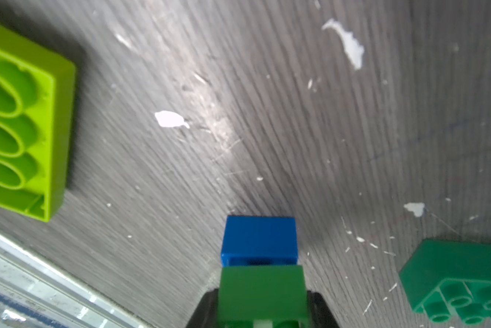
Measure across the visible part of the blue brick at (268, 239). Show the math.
True span ≈ 3.1 cm
Opposite edges: (223, 241), (296, 239)
Span in pixels = sqrt((296 - 223)^2 + (241 - 239)^2) = 73 px
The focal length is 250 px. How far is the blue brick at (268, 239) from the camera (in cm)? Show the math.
Depth = focal length * true span / span in pixels = 250 * 3.1 / 73 = 10.6 cm
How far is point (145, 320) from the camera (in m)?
0.186
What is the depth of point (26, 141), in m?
0.080
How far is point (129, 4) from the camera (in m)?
0.065
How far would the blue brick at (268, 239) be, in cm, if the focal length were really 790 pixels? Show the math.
Depth = focal length * true span / span in pixels = 790 * 3.1 / 73 = 33.5 cm
